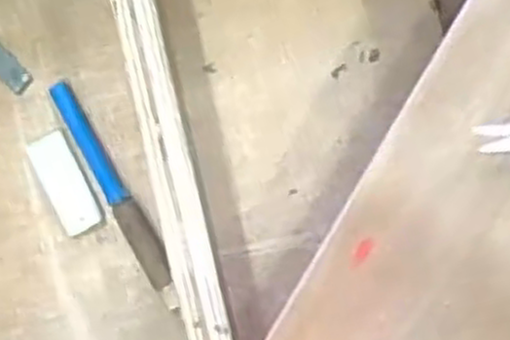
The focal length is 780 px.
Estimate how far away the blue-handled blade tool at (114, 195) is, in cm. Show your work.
Edge pixels: (55, 82), (179, 307)
True span parallel to the image plane ~ 25.9 cm
Apparent span = sqrt((179 - 55)**2 + (307 - 82)**2) = 257 px
Distance from the camera = focal length * true span / apparent span = 780 * 25.9 / 257 = 78.6 cm
